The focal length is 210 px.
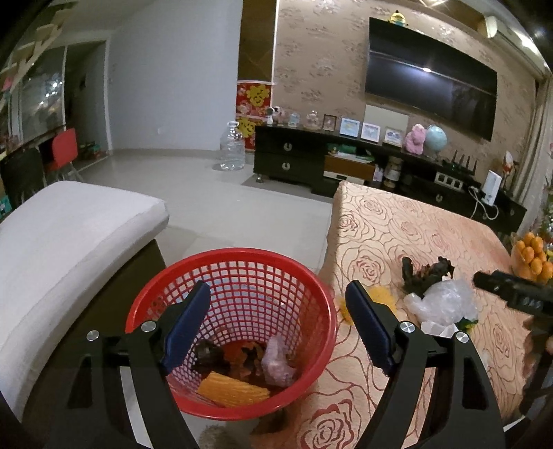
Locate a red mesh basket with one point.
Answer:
(311,301)

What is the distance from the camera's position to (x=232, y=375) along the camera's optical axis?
0.248 m

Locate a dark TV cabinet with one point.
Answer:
[304,156]

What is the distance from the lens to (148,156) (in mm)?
2209

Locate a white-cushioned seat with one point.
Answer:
(69,242)

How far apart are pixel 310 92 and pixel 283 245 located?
1314 millimetres

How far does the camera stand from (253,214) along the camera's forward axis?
4.040 ft

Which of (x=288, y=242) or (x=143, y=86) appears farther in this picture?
(x=143, y=86)

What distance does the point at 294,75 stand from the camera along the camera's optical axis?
144.0 cm

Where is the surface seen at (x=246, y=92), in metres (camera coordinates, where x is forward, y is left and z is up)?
(1.605, 0.266, 1.221)

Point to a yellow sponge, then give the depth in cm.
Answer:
(232, 392), 19.6 cm

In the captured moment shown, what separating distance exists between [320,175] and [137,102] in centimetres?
254.2

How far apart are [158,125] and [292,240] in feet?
7.430

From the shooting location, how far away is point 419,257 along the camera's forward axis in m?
0.373

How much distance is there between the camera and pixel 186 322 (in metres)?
0.081

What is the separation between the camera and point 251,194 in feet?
4.692

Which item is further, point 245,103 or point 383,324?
point 245,103

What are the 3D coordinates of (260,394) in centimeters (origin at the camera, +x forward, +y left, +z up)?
(19.6, 1.9, -19.3)

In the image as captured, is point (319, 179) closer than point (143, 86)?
Yes

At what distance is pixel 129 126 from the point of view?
220.3cm

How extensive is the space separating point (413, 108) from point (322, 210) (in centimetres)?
118.7
